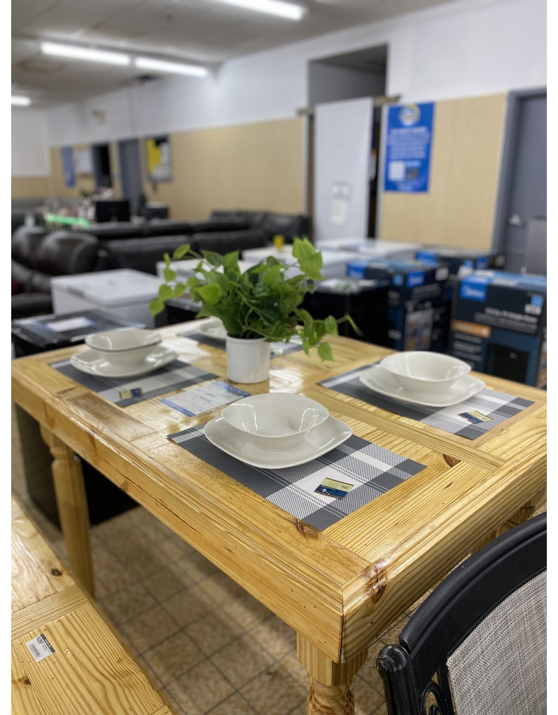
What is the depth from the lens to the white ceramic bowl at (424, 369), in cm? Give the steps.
Edges: (380, 367), (470, 367)
Physical span across the line of sight ≈ 22.3 cm
Span in the image = 470 - 380 = 90 px
Focal length ≈ 540 px
Distance = focal length · physical span / span in the image = 540 · 22.3 / 90 = 133.8 cm
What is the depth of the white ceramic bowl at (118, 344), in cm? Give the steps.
Edges: (85, 344), (161, 340)
Physical span across the line of sight ≈ 21.2 cm
Span in the image = √((161 - 85)² + (344 - 340)²) = 76 px
Distance = focal length · physical span / span in the image = 540 · 21.2 / 76 = 150.6 cm
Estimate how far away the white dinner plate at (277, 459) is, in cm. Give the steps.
Edges: (204, 434), (351, 434)
Physical span across the line of sight ≈ 28.7 cm
Span in the image = 351 - 204 = 147 px
Distance = focal length · physical span / span in the image = 540 · 28.7 / 147 = 105.4 cm
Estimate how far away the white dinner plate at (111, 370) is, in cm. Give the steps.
Edges: (69, 363), (177, 357)
Physical span across the line of sight ≈ 29.8 cm
Span in the image = √((177 - 69)² + (363 - 357)²) = 108 px
Distance = focal length · physical span / span in the image = 540 · 29.8 / 108 = 149.0 cm
